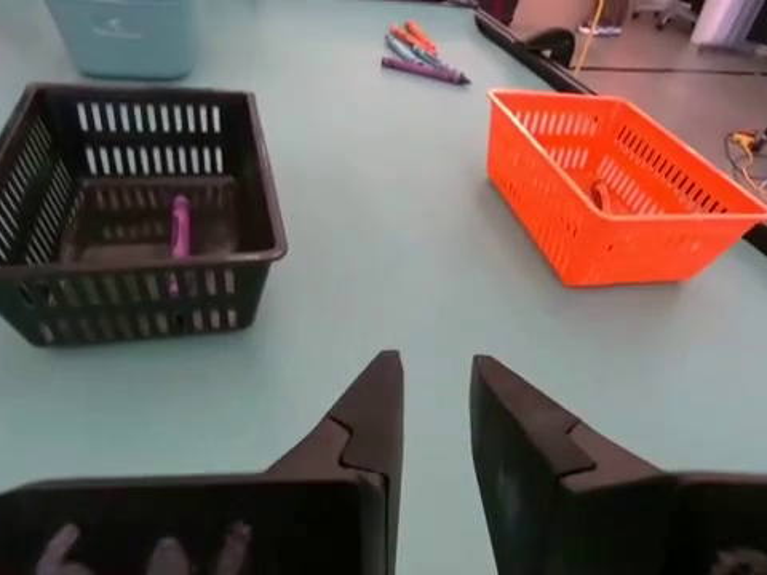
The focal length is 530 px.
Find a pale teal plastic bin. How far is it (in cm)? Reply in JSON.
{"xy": [130, 37], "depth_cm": 38.2}
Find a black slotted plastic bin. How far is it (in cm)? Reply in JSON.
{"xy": [55, 245], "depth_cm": 24.6}
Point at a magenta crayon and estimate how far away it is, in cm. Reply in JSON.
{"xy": [424, 71], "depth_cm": 50.3}
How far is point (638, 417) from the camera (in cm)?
23.1
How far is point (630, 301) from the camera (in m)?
0.293
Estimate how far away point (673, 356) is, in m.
0.264
